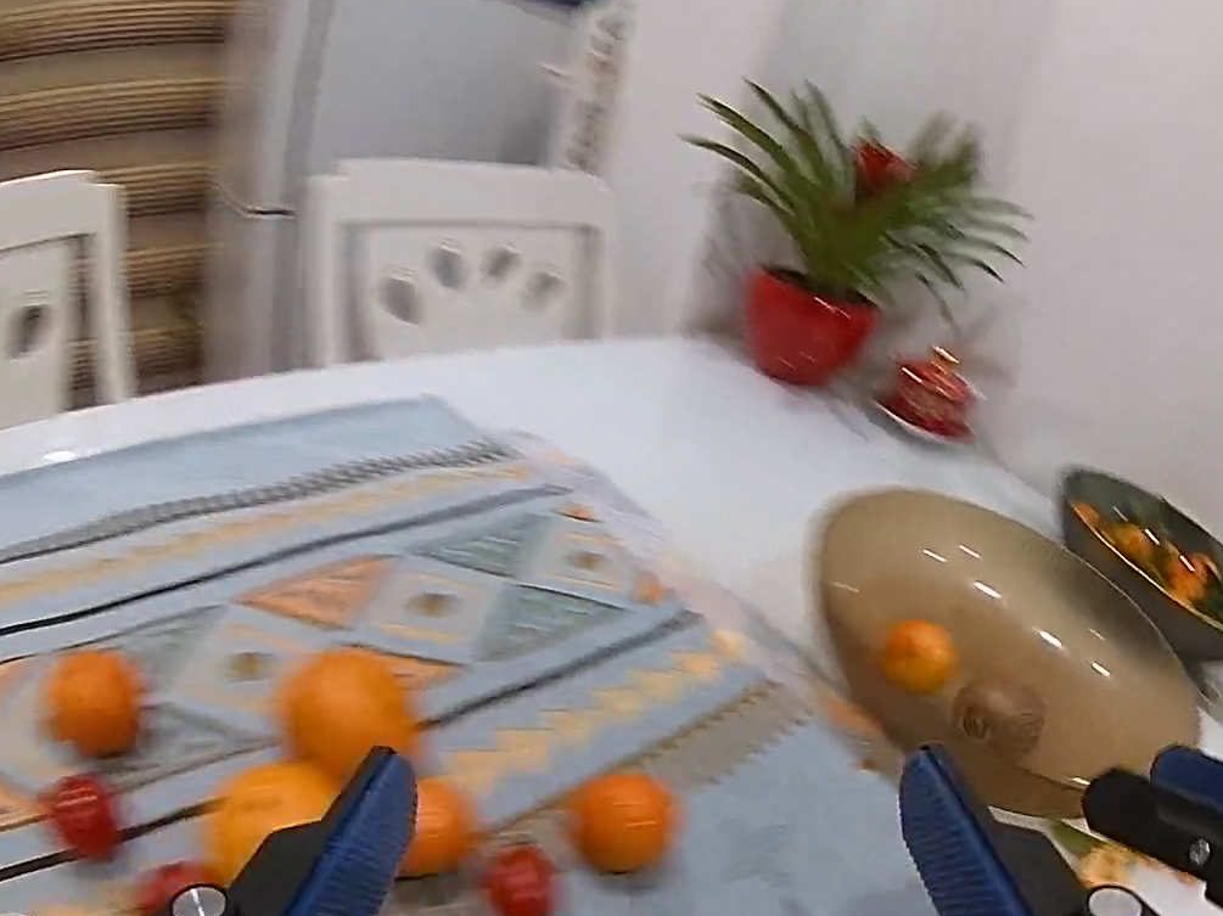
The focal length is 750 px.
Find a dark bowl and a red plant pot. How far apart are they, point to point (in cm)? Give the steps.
Dark bowl: pixel (1196, 635), depth ≈ 48.6 cm
Red plant pot: pixel (804, 340), depth ≈ 78.6 cm
Offset in the image plane ≈ 40.4 cm
Depth offset = 78.6 − 48.6 = 30.0 cm
Total distance = √(offset in the image plane² + depth offset²) = √(40.4² + 30.0²) = 50.3 cm
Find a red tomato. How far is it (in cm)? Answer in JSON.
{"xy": [80, 811], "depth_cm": 20.1}
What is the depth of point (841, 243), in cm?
73.7
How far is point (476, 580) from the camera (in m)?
0.40
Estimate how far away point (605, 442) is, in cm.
60.1
